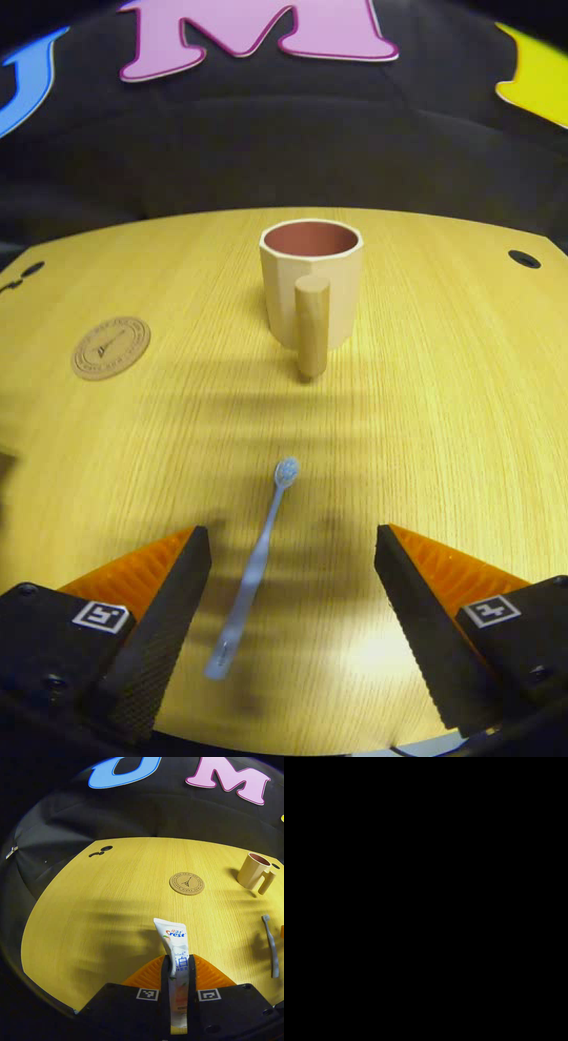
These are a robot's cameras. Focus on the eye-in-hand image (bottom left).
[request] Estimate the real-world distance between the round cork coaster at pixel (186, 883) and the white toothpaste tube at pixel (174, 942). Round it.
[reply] About 0.22 m, straight-line.
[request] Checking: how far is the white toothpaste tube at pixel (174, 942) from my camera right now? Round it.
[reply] Close to 0.12 m.
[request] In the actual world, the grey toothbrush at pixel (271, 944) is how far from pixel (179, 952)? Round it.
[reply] The distance is about 0.24 m.
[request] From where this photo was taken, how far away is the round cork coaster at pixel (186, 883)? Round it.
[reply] The camera is 0.30 m from the round cork coaster at pixel (186, 883).
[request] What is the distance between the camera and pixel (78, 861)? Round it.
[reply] The depth is 0.45 m.
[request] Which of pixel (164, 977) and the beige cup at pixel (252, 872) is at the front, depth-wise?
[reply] Pixel (164, 977) is in front.
